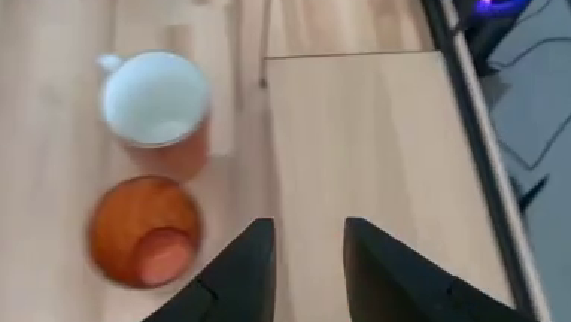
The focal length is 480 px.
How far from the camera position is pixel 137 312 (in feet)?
1.477

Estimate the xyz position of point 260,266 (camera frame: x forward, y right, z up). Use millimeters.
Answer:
(81, -4, -18)

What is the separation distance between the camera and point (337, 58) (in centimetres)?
53.0

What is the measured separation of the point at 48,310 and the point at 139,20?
345 millimetres

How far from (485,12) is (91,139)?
3.217 ft

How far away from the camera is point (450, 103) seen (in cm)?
51.6

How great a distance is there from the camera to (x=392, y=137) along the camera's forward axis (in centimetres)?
49.5

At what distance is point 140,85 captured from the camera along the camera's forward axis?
1.362 ft

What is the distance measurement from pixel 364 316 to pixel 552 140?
5.468 feet

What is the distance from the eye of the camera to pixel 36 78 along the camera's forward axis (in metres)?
0.542

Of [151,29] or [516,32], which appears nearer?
[151,29]

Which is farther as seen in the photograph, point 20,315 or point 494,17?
point 494,17

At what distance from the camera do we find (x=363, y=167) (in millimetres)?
480

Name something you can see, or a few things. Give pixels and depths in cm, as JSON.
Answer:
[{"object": "mug", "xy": [155, 99], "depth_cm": 41.0}, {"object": "shelf board", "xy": [364, 106], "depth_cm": 50.8}, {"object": "tumbler", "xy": [143, 233], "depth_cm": 43.8}]

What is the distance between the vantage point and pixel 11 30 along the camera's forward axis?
566mm

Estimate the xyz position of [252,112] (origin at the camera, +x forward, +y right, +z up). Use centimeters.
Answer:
(54.7, -3.7, 5.4)

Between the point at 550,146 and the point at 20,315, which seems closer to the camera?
the point at 20,315

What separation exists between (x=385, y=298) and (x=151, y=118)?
34.7 cm
